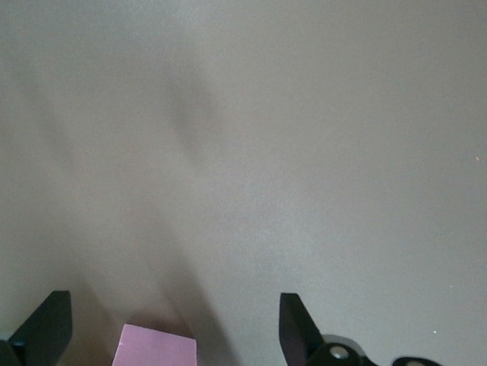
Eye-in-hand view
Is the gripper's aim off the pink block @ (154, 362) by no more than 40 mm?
Nope.
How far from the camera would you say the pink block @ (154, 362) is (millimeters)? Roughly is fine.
258
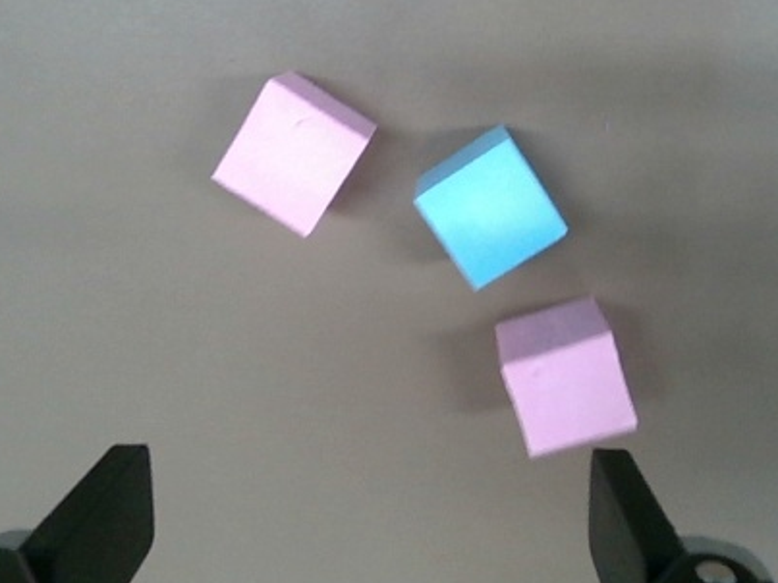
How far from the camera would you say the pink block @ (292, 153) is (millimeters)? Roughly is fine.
394
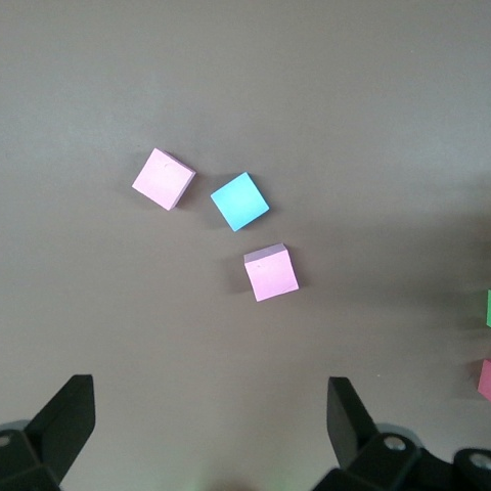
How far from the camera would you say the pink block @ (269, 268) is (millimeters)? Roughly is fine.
563
